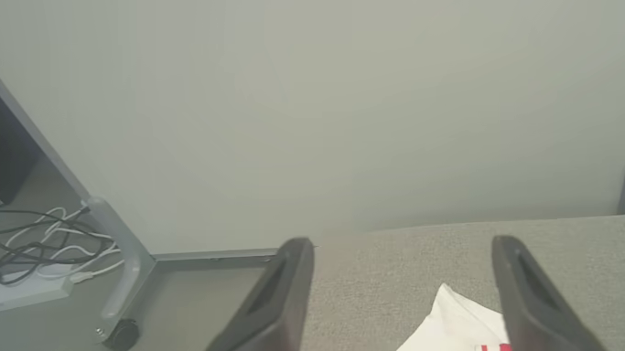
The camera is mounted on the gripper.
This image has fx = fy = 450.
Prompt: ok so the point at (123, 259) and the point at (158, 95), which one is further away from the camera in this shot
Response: The point at (123, 259)

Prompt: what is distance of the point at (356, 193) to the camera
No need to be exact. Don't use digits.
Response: Thirty inches

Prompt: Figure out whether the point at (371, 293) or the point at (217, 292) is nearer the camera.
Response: The point at (371, 293)

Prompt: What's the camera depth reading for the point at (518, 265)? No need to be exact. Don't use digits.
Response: Three inches

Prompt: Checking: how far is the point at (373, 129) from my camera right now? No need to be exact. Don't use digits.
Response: Twenty-six inches

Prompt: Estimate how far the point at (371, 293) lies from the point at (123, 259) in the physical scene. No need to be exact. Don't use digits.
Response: Thirty-two inches

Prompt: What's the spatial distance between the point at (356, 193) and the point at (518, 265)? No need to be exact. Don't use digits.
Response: Twenty-seven inches

